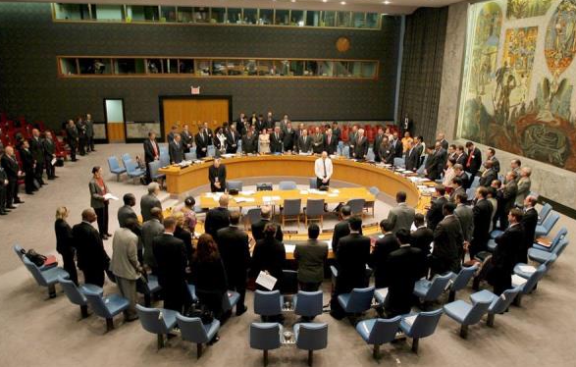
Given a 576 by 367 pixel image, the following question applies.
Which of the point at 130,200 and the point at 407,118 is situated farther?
the point at 407,118

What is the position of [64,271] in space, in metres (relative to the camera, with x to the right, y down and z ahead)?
(-3.26, 1.28, 6.38)

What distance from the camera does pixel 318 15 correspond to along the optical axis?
17.5 metres

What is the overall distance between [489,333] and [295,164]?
829 centimetres

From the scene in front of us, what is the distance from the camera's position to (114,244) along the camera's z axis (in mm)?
5491

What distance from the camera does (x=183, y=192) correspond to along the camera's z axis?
11.3 m

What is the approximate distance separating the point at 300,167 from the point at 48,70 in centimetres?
1072

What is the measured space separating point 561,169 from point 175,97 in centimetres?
1344

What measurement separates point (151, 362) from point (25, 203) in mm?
7401

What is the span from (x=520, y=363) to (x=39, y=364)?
217 inches

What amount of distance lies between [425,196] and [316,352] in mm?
4823

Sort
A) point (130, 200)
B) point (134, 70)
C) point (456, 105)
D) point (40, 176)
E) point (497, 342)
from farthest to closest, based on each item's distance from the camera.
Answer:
point (134, 70)
point (456, 105)
point (40, 176)
point (130, 200)
point (497, 342)

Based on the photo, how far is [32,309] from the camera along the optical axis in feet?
19.9

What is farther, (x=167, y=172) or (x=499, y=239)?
(x=167, y=172)

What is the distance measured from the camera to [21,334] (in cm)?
553

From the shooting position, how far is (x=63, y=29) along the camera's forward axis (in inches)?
637

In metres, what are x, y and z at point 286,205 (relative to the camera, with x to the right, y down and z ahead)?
(-0.04, 0.45, 8.99)

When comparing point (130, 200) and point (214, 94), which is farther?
point (214, 94)

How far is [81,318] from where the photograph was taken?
5.84m

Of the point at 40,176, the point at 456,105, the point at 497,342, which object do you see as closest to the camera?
the point at 497,342

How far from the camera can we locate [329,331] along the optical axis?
562 centimetres

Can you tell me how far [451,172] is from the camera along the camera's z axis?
9.30m

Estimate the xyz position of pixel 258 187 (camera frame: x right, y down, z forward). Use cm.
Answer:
(-69, 10, 1022)
